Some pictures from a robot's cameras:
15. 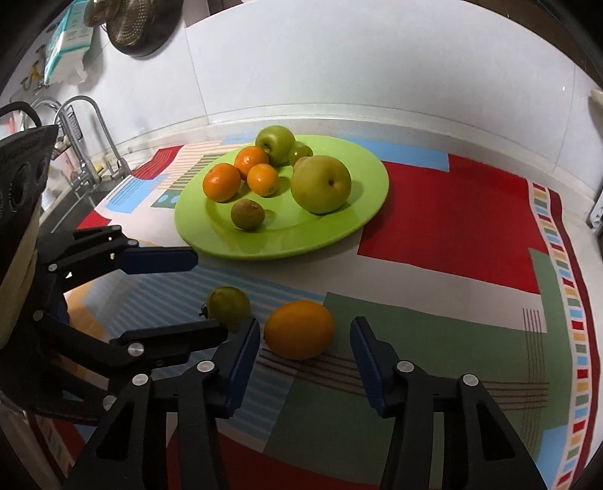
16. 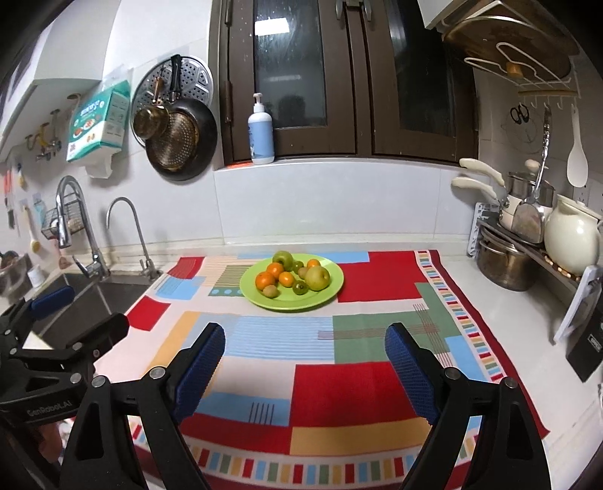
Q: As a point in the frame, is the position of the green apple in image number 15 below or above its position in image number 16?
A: above
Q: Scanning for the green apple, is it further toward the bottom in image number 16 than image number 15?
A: yes
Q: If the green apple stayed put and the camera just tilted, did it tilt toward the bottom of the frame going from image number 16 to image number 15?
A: yes
